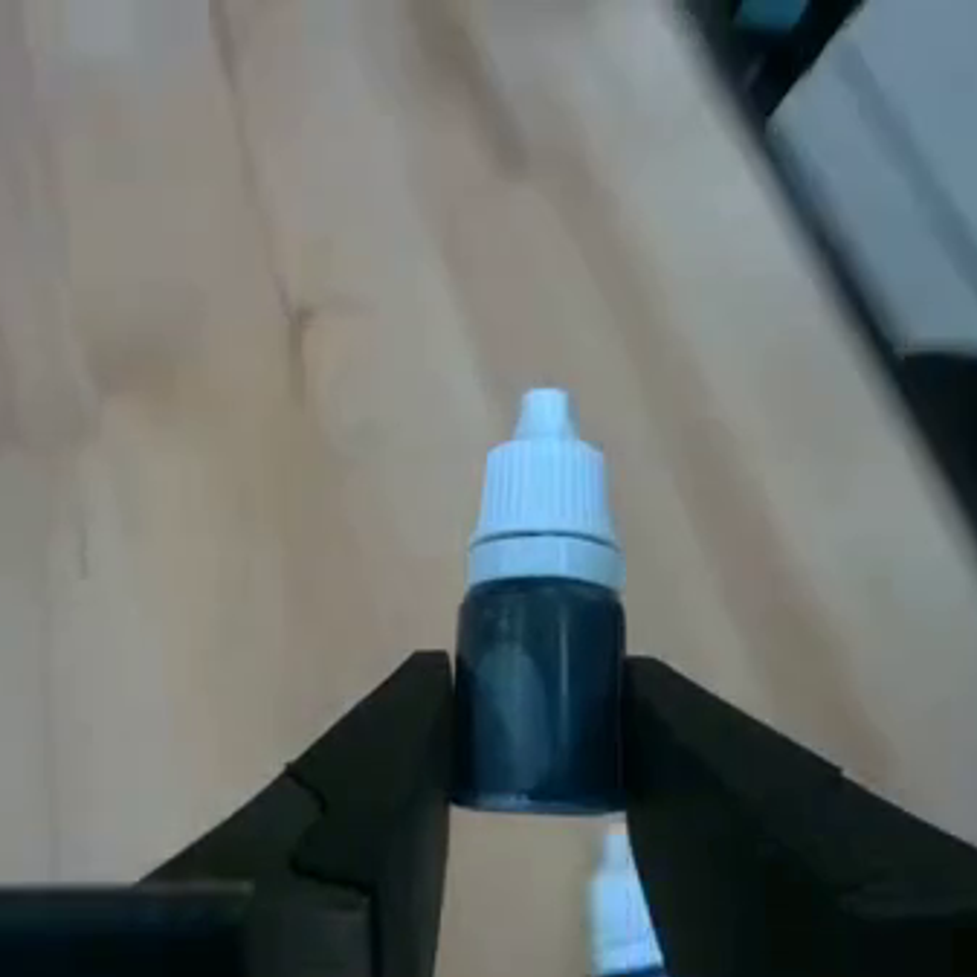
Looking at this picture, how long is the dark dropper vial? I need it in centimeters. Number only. 5
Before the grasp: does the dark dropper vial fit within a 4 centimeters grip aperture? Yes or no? Yes.
